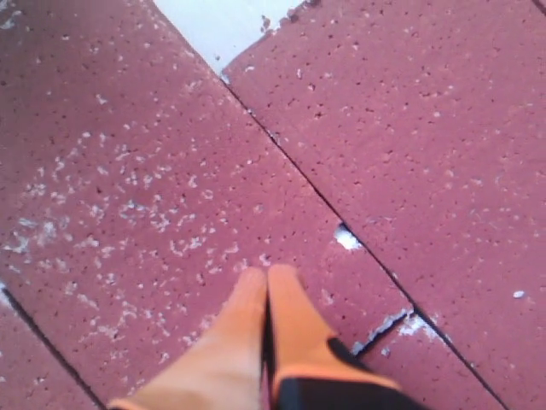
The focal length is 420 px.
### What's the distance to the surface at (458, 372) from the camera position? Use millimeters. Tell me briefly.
The surface at (458, 372) lies at roughly 168 mm from the camera.

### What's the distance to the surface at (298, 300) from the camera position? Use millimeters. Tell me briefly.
The surface at (298, 300) lies at roughly 95 mm from the camera.

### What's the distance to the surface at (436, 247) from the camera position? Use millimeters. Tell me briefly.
The surface at (436, 247) lies at roughly 171 mm from the camera.

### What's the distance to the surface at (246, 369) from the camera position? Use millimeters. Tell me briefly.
The surface at (246, 369) lies at roughly 69 mm from the camera.

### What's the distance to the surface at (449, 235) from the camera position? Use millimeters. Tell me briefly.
The surface at (449, 235) lies at roughly 171 mm from the camera.

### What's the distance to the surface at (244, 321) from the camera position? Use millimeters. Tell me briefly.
The surface at (244, 321) lies at roughly 86 mm from the camera.

